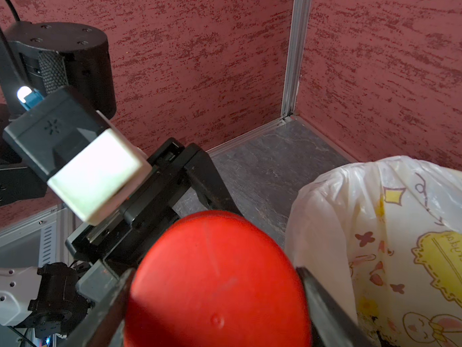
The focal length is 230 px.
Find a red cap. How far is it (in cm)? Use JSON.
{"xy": [218, 301], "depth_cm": 7.6}
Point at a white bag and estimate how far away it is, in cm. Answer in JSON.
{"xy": [439, 292], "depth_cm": 26.7}
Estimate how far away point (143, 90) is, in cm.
57.0
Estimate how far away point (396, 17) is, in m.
0.442
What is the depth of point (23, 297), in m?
0.325
